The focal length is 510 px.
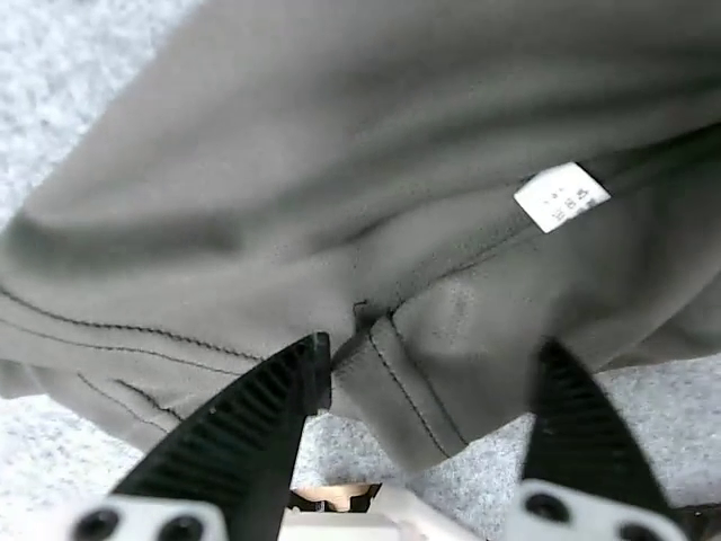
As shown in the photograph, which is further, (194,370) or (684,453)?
(684,453)

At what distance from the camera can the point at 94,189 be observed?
0.377 ft

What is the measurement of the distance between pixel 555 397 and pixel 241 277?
7.5 cm

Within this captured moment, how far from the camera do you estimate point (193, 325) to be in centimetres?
13.6

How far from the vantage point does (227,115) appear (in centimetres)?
10.7

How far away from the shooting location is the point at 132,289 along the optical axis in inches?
4.95

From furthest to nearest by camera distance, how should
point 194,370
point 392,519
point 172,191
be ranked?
point 392,519
point 194,370
point 172,191

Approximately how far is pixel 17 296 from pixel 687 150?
0.161m

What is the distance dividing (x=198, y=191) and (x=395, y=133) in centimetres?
4.6

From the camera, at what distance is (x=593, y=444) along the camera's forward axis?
8.7cm

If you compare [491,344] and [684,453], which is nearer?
[491,344]

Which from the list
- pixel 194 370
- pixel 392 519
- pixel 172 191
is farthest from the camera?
pixel 392 519

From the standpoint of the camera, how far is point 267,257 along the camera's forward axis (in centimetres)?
12.3

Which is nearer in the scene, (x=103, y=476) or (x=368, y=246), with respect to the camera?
(x=368, y=246)

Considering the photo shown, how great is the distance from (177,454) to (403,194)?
7.1 centimetres

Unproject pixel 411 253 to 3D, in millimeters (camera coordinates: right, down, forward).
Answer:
(16, -3, 125)

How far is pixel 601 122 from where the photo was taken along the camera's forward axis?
110mm

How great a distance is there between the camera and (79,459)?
0.613ft

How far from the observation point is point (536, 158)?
11.3 centimetres

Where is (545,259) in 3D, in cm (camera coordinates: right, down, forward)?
(4.7, -0.1, 12.2)

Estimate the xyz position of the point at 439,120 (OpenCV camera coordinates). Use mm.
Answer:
(20, -31, 110)

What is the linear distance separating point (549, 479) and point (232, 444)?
54 millimetres
